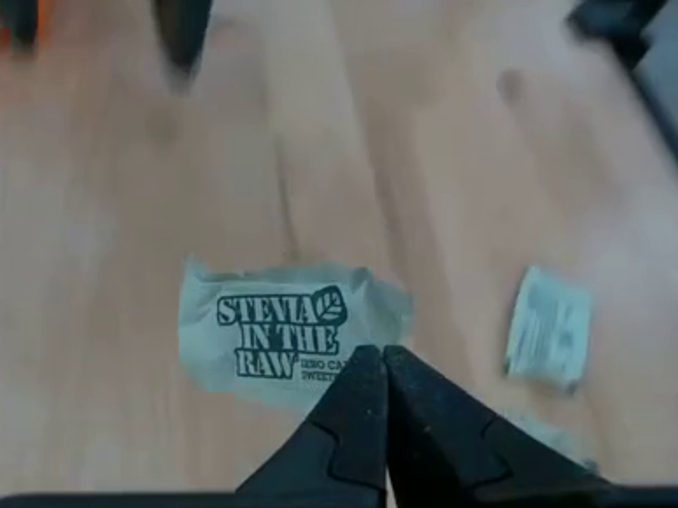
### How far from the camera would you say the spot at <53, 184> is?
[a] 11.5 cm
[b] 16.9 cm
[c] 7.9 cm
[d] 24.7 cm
d

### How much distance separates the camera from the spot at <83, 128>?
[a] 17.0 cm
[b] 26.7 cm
b

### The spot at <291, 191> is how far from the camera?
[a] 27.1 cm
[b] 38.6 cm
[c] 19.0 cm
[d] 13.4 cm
a

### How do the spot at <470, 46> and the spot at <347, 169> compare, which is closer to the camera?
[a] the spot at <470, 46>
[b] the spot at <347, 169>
b

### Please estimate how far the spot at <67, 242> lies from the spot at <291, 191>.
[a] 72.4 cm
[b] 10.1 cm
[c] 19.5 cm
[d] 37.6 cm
b

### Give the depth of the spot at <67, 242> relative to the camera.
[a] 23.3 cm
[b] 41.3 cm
a

